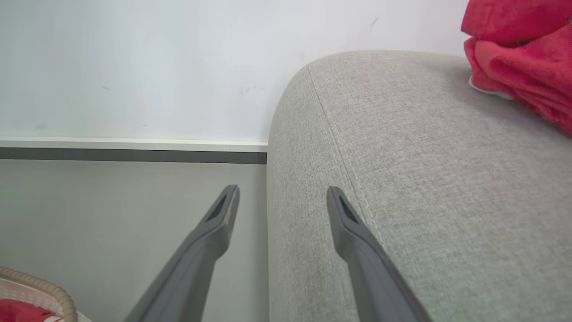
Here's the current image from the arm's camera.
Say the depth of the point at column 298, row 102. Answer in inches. 9.2 inches.
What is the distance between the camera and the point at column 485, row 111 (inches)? 5.8 inches.
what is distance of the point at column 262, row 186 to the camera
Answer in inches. 21.1 inches.
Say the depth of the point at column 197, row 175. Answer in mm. 542 millimetres.
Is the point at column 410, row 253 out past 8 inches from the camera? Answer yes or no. No.
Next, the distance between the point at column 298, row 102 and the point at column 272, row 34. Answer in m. 0.231 metres.
